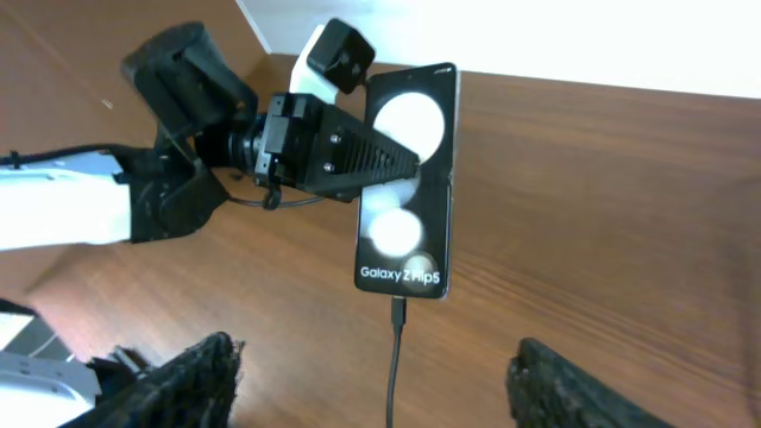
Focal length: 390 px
the phone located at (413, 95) left/right from fingers	Right: 24 mm.
vertical aim offset for the phone, gripper frame	Up: 33 mm.
TCP to the phone along tool axis	215 mm.
